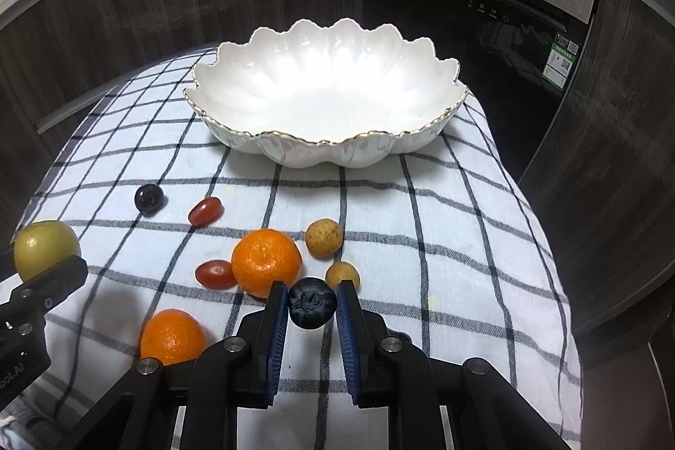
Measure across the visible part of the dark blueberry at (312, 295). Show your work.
Physical size ≈ 2.1 cm
Edge pixels: (312, 277), (312, 329)
Size in pixels = 329 − 277 = 52 px
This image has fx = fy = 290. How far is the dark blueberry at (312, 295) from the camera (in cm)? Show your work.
Depth = focal length × physical size / size in pixels = 290 × 2.1 / 52 = 11.7 cm
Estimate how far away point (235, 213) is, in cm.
23.9
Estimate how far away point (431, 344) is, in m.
0.16
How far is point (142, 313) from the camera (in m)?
0.18
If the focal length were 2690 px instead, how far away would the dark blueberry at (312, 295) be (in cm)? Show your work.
Depth = focal length × physical size / size in pixels = 2690 × 2.1 / 52 = 108.6 cm
